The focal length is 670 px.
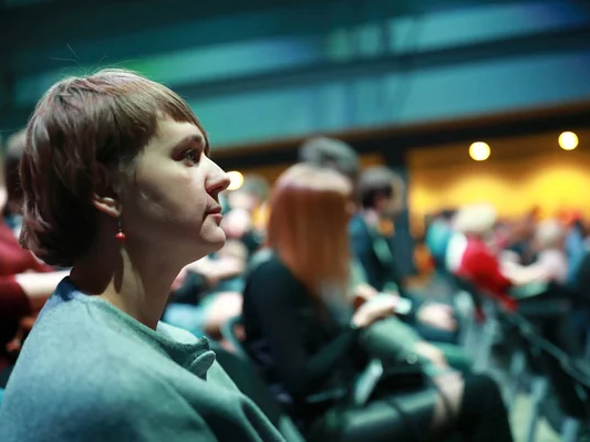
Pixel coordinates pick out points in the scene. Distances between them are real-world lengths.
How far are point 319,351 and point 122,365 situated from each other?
4.71 feet

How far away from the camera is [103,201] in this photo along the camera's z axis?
3.09 ft

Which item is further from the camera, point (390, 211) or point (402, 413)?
point (390, 211)

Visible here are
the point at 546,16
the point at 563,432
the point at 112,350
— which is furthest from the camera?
the point at 546,16

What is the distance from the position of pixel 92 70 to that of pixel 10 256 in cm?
81

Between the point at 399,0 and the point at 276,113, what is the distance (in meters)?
1.86

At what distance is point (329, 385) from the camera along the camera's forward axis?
2190 millimetres

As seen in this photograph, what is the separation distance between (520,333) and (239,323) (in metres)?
1.16

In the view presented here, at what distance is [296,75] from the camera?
25.3 feet

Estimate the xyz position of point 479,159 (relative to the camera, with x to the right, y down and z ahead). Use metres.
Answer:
(2.11, -0.70, 7.58)

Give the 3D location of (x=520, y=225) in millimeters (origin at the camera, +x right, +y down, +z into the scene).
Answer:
(2500, 55, 7364)

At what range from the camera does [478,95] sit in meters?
7.24

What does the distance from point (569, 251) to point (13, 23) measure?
6947mm

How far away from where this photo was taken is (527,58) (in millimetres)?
7075

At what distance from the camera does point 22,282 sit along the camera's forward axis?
1.49 m

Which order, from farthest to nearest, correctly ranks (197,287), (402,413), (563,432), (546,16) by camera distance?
(546,16) > (197,287) > (563,432) > (402,413)

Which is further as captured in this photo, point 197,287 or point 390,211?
point 390,211

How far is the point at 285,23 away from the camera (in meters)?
7.77

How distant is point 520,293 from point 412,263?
121 inches

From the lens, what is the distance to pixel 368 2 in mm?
7485

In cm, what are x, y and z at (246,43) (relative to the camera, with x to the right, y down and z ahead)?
(-57, -209, 786)

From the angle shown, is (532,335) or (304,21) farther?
(304,21)

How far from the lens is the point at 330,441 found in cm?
202
